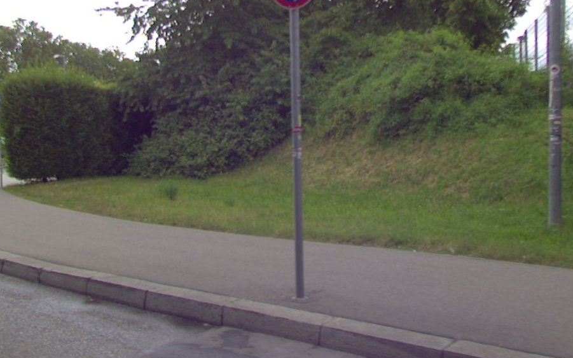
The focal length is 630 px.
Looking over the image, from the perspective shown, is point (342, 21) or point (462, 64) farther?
point (342, 21)

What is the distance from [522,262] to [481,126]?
26.7ft

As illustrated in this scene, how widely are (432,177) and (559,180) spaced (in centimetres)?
335

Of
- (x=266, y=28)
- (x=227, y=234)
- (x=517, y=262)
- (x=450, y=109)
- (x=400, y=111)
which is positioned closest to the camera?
(x=517, y=262)

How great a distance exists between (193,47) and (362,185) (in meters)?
11.8

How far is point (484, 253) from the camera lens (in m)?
7.51

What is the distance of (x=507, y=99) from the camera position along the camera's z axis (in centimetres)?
1562

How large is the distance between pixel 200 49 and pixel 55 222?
1369 centimetres

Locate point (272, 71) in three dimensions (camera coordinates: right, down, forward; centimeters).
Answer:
(-52, -376, 2262)

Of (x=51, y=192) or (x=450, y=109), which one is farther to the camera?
(x=51, y=192)

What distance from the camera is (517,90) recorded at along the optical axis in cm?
1565

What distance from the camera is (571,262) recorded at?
7.00 m

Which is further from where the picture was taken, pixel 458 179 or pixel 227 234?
pixel 458 179

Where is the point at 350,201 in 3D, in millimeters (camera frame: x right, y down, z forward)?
(1428, 494, 14630)

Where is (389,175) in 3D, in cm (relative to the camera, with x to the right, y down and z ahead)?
(244, -9, 1543)

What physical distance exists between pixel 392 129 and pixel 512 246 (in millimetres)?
9658

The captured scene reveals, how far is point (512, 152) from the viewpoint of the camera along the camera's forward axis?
13.0 metres

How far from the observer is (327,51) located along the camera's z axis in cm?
2515

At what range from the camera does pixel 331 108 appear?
21143 millimetres

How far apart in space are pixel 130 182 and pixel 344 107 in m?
7.99

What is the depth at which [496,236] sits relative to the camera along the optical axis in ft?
27.5

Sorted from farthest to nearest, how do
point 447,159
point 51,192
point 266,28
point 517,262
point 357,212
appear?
1. point 266,28
2. point 51,192
3. point 447,159
4. point 357,212
5. point 517,262

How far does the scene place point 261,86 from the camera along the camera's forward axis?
22677mm
